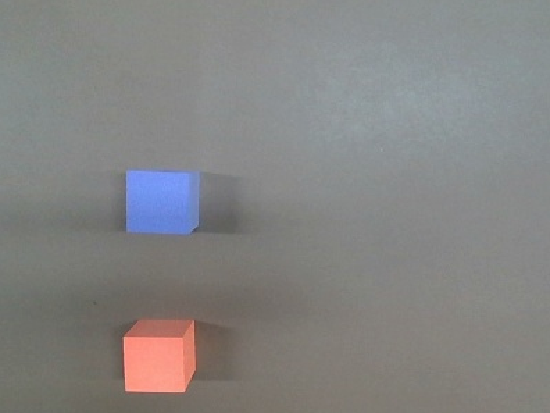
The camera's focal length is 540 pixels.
Taking depth into account, point (x=104, y=21) and point (x=525, y=173) are 0.467 m apart.
Taking depth into account, point (x=3, y=150) and point (x=518, y=32) are 0.553 m apart.
Taking depth into account, point (x=336, y=32) and point (x=286, y=205) are 0.184 m apart.
